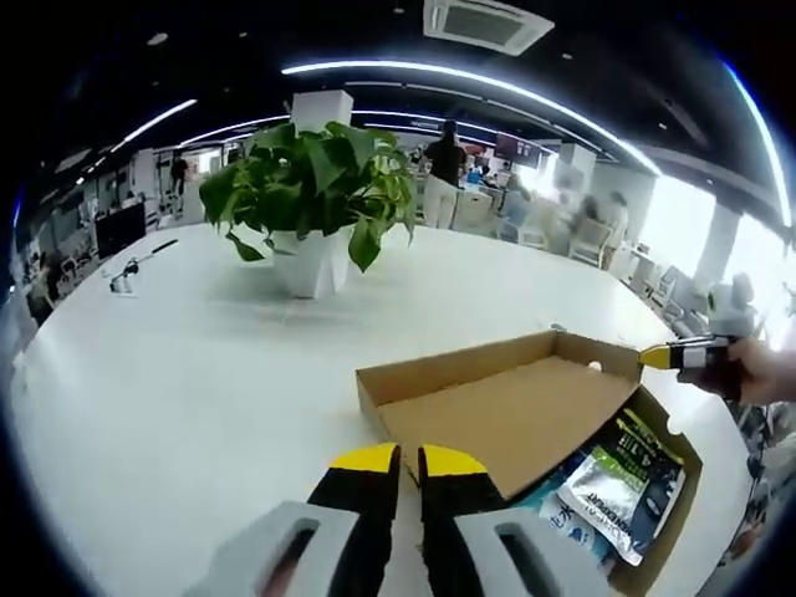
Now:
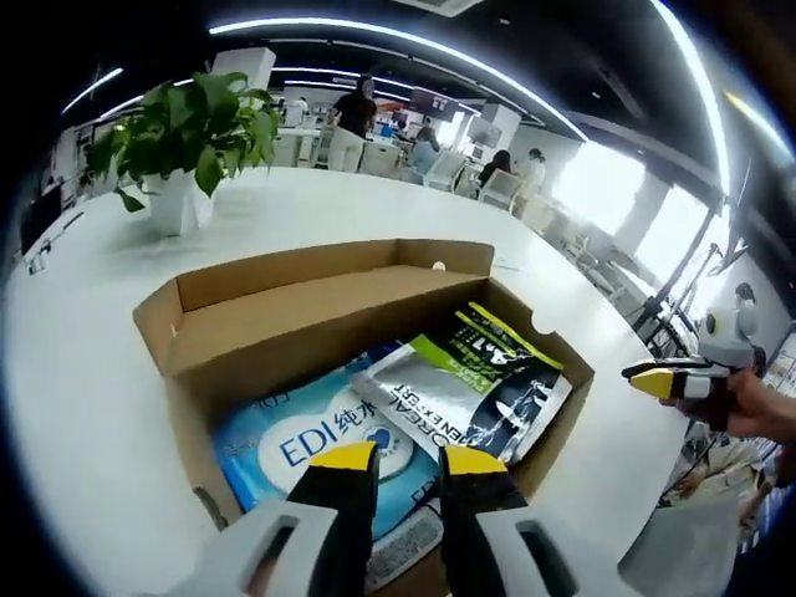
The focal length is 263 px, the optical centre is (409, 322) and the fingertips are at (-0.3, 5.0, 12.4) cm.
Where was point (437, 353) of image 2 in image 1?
[610, 462]
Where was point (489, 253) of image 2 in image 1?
[637, 357]
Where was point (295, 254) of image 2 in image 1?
[479, 353]
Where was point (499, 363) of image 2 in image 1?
[646, 465]
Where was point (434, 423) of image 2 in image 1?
[611, 520]
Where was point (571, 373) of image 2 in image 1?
[687, 466]
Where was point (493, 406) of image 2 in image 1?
[645, 502]
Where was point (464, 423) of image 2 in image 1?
[629, 517]
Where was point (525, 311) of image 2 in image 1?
[663, 415]
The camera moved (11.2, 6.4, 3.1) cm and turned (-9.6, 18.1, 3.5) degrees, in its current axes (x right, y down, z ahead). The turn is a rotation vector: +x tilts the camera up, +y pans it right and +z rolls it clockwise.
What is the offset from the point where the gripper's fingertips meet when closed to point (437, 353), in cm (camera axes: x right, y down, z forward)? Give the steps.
Same point in image 1: (610, 462)
Lens distortion: too large to triangulate
Depth by eye ~ 21.1 cm
Right of the camera = (x - centre x) * depth / focal length = (437 - 409) * 21.1 / 263 = 2.2 cm
Down from the camera = (y - centre y) * depth / focal length = (353 - 322) * 21.1 / 263 = 2.5 cm
From the fingertips = (right, down, depth) - fingertips = (2.2, 2.5, 21.1) - (-0.3, 5.0, 12.4) = (2.5, -2.5, 8.7) cm
If I closed now, would that point be between the fingertips? no
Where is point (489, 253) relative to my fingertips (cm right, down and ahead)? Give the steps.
Same point in image 1: (637, 357)
Lens distortion: too large to triangulate
Depth by eye ~ 27.5 cm
Right of the camera ~ 8.9 cm
Down from the camera ~ -7.8 cm
From the fingertips = (right, down, depth) - fingertips = (8.9, -7.8, 27.5) - (-0.3, 5.0, 12.4) = (9.2, -12.8, 15.1) cm
If I closed now, would that point be between the fingertips? no
